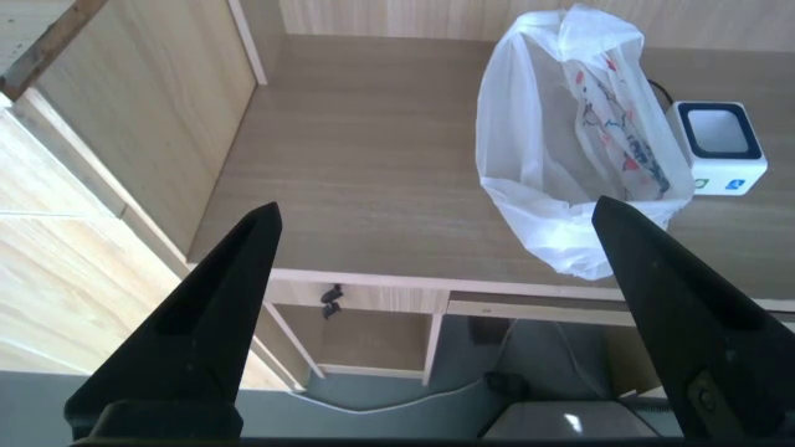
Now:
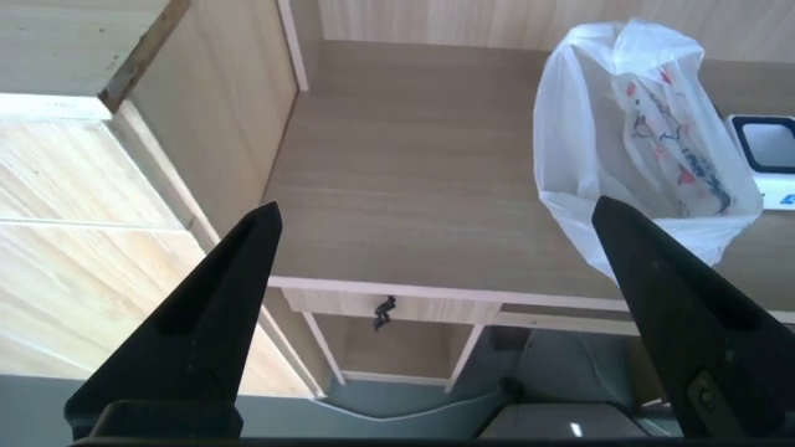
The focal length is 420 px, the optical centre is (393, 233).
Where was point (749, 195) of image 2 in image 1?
[683, 180]
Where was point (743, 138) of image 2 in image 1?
[688, 124]
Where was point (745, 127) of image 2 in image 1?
[691, 113]
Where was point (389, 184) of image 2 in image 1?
[339, 174]
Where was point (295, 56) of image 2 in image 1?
[249, 50]
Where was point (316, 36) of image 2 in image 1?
[276, 30]
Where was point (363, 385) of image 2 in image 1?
[342, 378]
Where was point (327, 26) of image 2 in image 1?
[287, 20]
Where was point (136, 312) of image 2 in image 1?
[92, 303]
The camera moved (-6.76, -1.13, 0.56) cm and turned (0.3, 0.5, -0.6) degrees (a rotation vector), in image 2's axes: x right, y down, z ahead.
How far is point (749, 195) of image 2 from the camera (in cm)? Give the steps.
Same point in image 1: (683, 180)
Lens distortion: small
Corrected for the turn = (683, 180) rotated by (-0.3, -0.5, 0.6) degrees = (678, 186)
Disparity in x = 678 - 749 = -71 px
Pixels from centre = 678 - 393 = 285 px
Depth = (focal length * move right - pixels from centre * move ahead) / disparity = (420 * (-6.76) - 285 * 0.56) / (-71) = (-2839.2 - 159.6) / (-71) = -2998.8 / (-71) = 42.2 cm
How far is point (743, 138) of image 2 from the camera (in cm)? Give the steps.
Same point in image 1: (688, 124)
Lens distortion: small
Corrected for the turn = (688, 124) rotated by (-0.3, -0.5, 0.6) degrees = (683, 130)
Disparity in x = 683 - 743 = -60 px
Pixels from centre = 683 - 393 = 290 px
Depth = (focal length * move right - pixels from centre * move ahead) / disparity = (420 * (-6.76) - 290 * 0.56) / (-60) = (-2839.2 - 162.4) / (-60) = -3001.6 / (-60) = 50.0 cm
